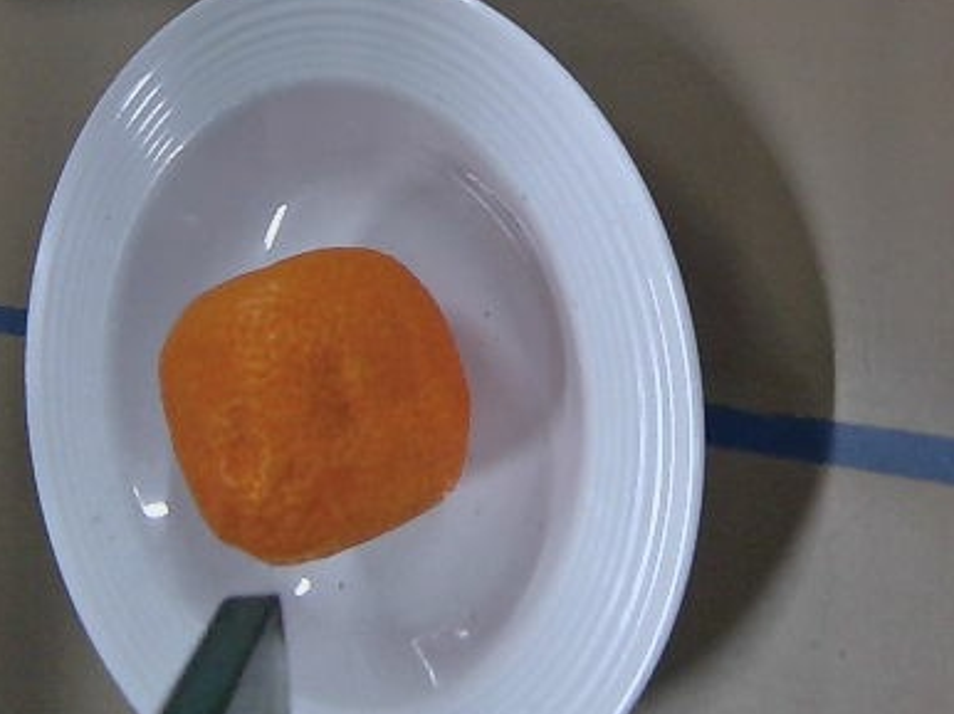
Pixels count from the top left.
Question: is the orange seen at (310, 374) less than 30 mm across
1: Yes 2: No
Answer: 2: No

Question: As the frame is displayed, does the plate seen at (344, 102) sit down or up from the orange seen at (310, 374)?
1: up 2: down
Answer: 1: up

